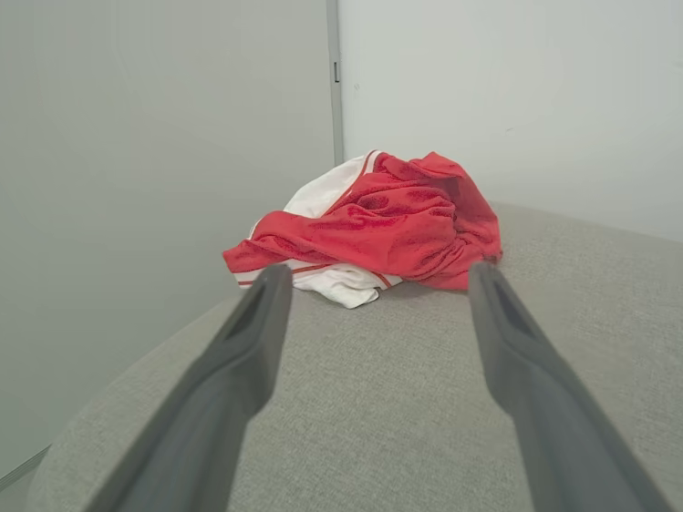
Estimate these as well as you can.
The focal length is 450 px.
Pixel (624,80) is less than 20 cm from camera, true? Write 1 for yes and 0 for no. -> 0
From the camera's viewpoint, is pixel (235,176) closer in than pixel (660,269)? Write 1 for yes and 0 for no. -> 0
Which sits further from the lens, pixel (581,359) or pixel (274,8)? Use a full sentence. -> Of the two, pixel (274,8) and pixel (581,359), the farther is pixel (274,8).
